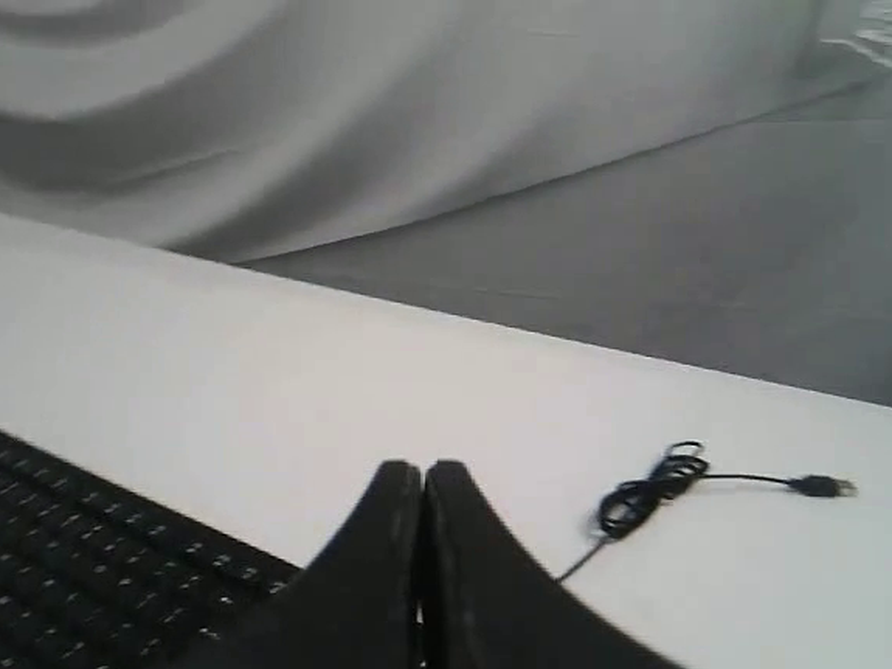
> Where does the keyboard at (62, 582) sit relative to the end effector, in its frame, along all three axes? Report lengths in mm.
The fingertips need to go 173 millimeters left, 174 millimeters down and 221 millimeters forward.
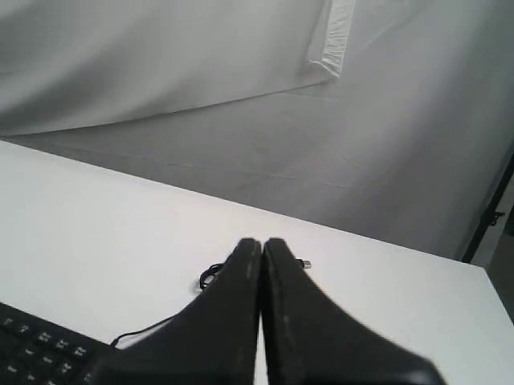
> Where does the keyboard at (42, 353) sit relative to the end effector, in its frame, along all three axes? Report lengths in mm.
The fingertips need to go 181 millimeters left, 185 millimeters down and 166 millimeters forward.
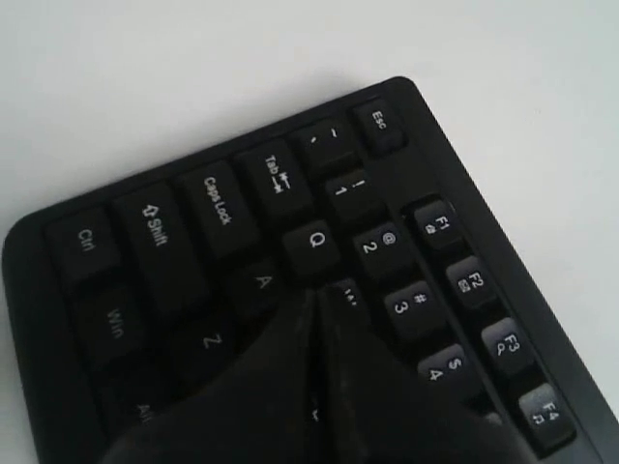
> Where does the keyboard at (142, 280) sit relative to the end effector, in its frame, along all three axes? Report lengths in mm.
The fingertips need to go 47 millimeters left, 10 millimeters up and 16 millimeters forward.
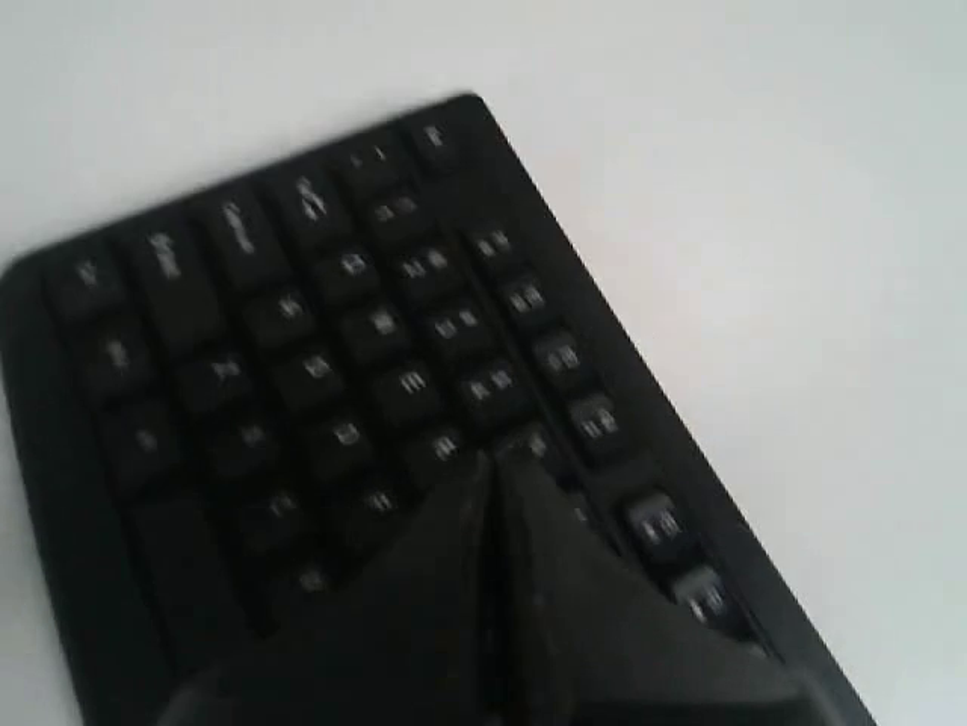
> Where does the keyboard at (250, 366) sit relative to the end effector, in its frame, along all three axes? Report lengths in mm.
The fingertips need to go 56 millimeters left, 4 millimeters up and 64 millimeters forward.
